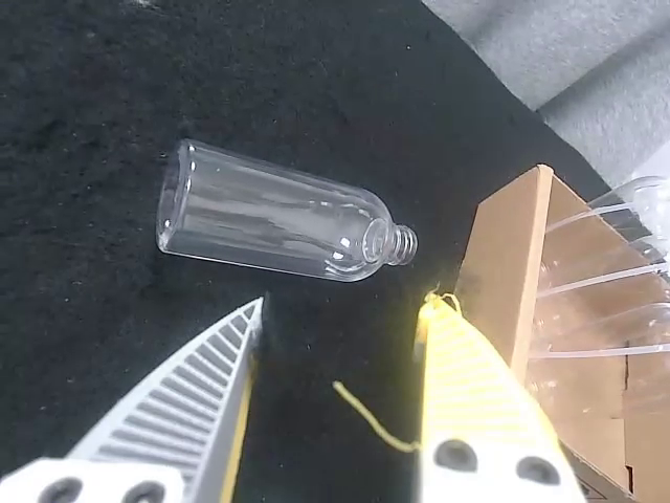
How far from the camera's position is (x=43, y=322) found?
0.511 ft

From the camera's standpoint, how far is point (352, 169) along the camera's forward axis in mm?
259

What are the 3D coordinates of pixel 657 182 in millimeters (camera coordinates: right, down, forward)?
(171, -32, 245)

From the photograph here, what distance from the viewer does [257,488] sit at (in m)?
0.169

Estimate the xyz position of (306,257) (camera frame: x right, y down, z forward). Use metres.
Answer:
(-0.007, 0.005, 0.192)

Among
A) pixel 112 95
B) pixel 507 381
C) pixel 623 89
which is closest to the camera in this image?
pixel 507 381

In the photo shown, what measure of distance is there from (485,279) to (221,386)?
17.5cm

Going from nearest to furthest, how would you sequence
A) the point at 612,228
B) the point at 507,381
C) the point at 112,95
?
the point at 507,381 → the point at 112,95 → the point at 612,228

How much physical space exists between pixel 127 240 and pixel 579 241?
10.02 inches

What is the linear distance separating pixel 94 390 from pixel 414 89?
26.4cm

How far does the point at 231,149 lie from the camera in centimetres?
22.3

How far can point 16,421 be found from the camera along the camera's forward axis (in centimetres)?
14.1

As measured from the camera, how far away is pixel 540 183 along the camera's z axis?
263 mm

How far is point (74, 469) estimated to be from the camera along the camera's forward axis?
7.2 centimetres

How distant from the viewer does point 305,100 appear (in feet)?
0.866

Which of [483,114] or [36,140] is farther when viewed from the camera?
[483,114]

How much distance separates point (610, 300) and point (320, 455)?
21.9 cm

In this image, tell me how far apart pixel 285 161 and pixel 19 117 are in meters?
0.112

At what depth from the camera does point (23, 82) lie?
0.610 ft

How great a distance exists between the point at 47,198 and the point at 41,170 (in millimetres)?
12

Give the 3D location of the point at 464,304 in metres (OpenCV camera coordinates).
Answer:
(0.071, 0.030, 0.243)

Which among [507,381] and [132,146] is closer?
[507,381]
